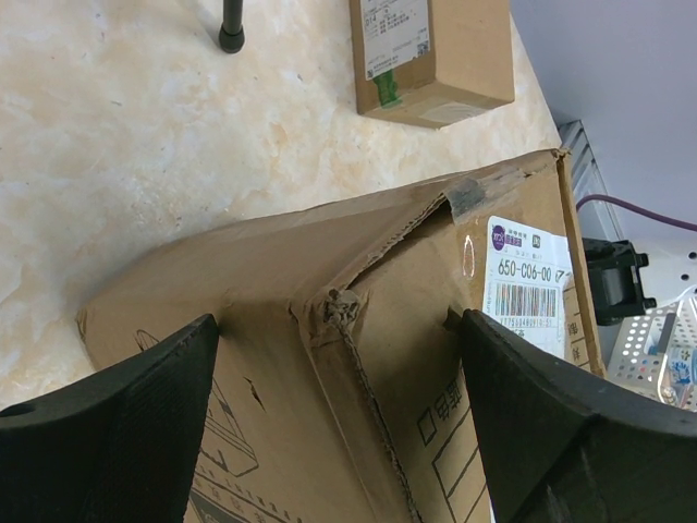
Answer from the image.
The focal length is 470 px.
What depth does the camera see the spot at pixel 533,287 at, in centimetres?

Approximately 17 centimetres

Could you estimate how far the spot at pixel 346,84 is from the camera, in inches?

Approximately 17 inches

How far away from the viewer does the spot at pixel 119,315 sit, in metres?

Approximately 0.22 metres

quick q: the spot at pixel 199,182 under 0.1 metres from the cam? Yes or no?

No

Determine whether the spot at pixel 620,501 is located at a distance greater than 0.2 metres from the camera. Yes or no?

No

